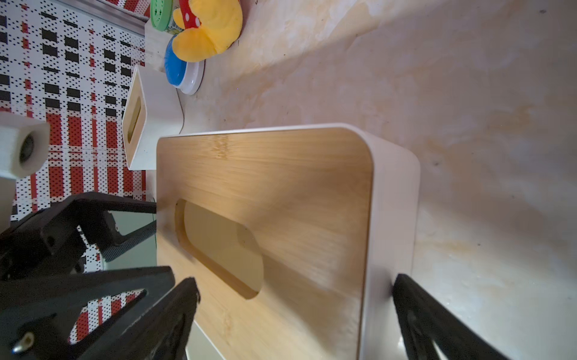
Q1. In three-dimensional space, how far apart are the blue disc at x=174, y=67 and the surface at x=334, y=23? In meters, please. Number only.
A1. 0.275

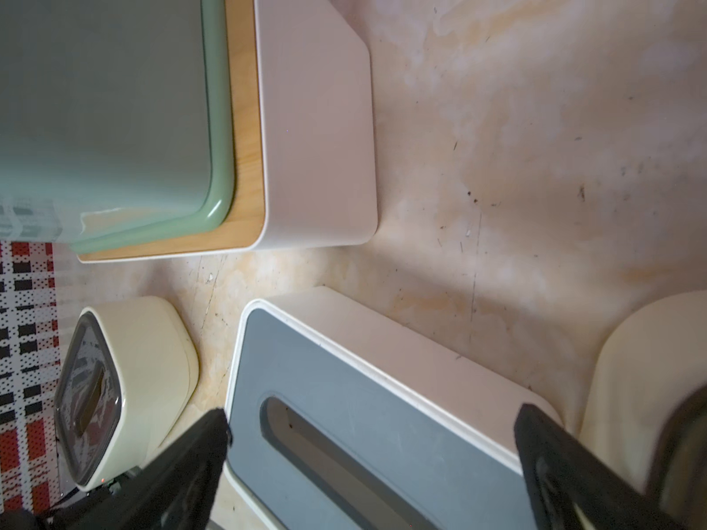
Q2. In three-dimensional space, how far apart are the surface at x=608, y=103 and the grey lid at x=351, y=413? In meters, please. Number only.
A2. 0.183

